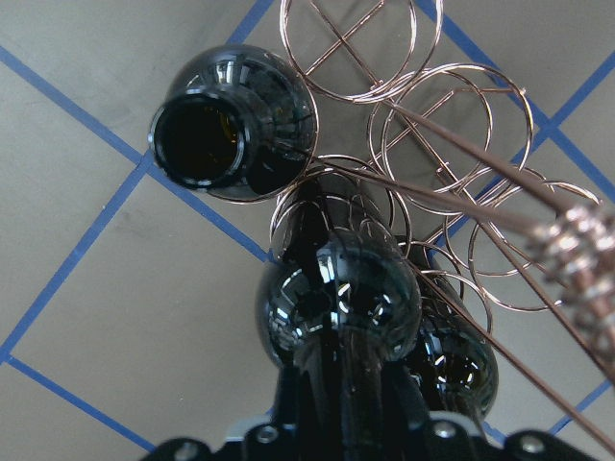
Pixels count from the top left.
(1) Is the surface at 95,376 more distant from the camera than 10 inches?
Solution: Yes.
(2) Is the surface at 444,340 more distant from the camera than 6 inches?
Solution: Yes.
(3) Is the open-mouthed bottle at 208,139 more distant from the camera than 4 inches?
Solution: Yes.
(4) Is the surface at 36,249 more distant from the camera than 10 inches?
Solution: Yes.
(5) Is the surface at 283,275 more distant from the camera than 10 inches?
Solution: No.
(6) Is the surface at 367,80 more distant from the camera than 23 inches?
Solution: No.
(7) Checking: how far is the surface at 124,119 from my camera right now?
Solution: 14.1 inches.
